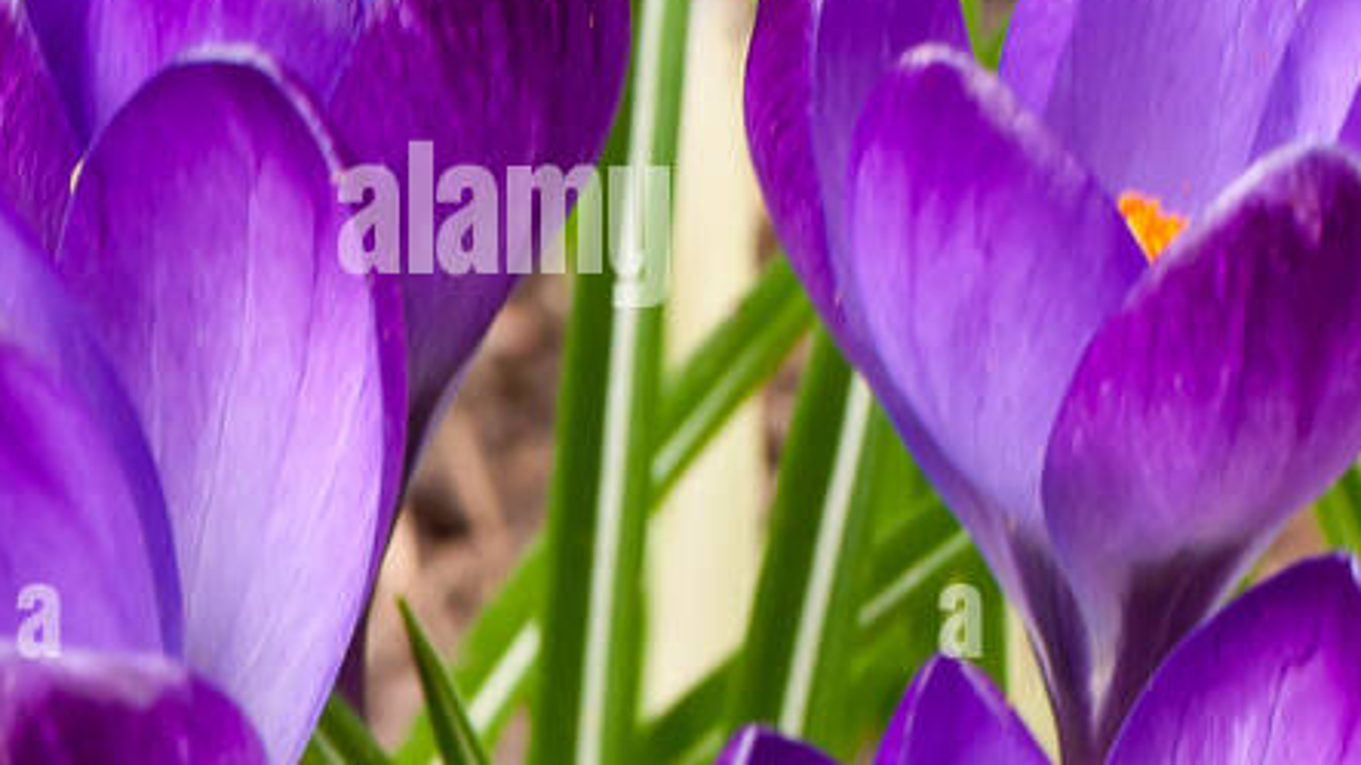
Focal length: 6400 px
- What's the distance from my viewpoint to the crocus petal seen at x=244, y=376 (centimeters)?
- 31 centimeters.
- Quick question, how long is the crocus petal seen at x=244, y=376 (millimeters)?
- 34 millimeters.
